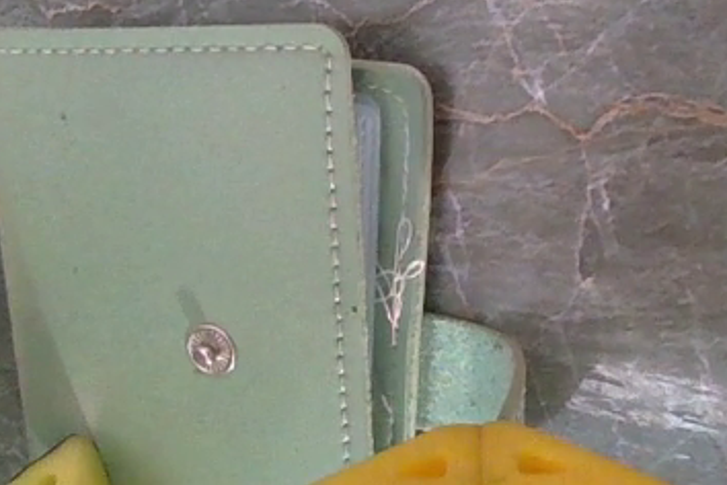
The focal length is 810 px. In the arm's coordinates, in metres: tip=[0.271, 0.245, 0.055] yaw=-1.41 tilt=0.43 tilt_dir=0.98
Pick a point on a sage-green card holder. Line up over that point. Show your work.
Sage-green card holder: at (185, 288)
Where the gripper would land: (560, 336)
Offset right in the picture ≈ -0.056 m
Offset up in the picture ≈ 0.008 m
Picture right, in the arm's axes = (cos(yaw), sin(yaw)) = (cos(-1.41), sin(-1.41)) = (0.160, -0.987)
Picture up, in the arm's axes = (-sin(yaw), cos(yaw)) = (0.987, 0.160)
Move = offset right × picture right + offset up × picture up = -0.056 × (0.160, -0.987) + 0.008 × (0.987, 0.160) = (-0.001, 0.057) m
Target = tip + move = (0.271, 0.245) + (-0.001, 0.057) = (0.270, 0.302) m
Distance to move = √((-0.001)² + 0.057²) = 0.057 m
Lined up already (within 0.02 m)? 0.057 ≥ 0.02, so no
